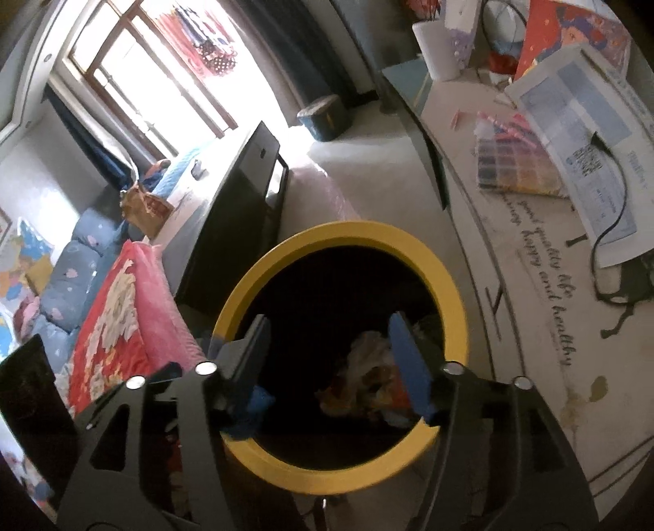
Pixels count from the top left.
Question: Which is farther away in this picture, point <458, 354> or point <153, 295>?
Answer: point <153, 295>

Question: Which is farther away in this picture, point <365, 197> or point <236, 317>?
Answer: point <365, 197>

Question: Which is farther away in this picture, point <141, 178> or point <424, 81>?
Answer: point <141, 178>

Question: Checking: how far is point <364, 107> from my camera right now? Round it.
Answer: ~66 inches

